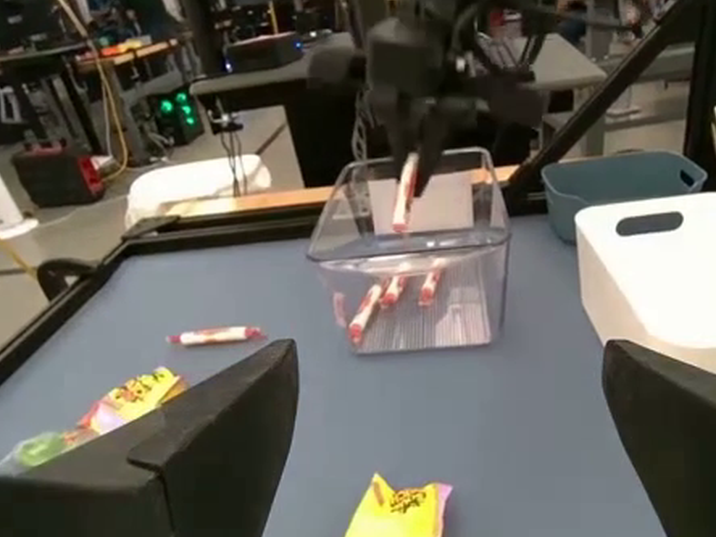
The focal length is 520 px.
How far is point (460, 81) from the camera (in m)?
0.385
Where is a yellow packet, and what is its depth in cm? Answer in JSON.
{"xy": [394, 534], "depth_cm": 27.4}
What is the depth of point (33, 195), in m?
3.670
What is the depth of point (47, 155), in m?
3.546
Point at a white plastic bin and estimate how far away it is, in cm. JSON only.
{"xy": [692, 292], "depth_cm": 45.0}
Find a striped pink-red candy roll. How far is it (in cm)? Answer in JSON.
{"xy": [365, 312], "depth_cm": 41.1}
